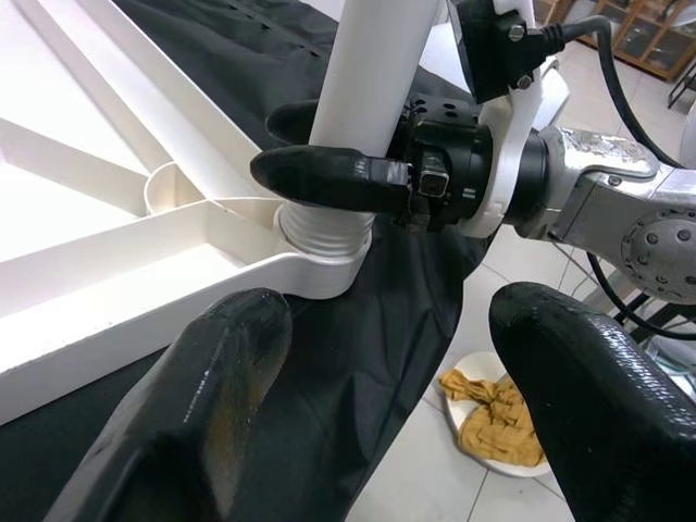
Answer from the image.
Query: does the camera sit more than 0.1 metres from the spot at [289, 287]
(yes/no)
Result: yes
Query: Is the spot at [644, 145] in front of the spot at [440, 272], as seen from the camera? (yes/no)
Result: yes
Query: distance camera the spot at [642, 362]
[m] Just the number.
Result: 0.065
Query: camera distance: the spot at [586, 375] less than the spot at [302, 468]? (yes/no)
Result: yes
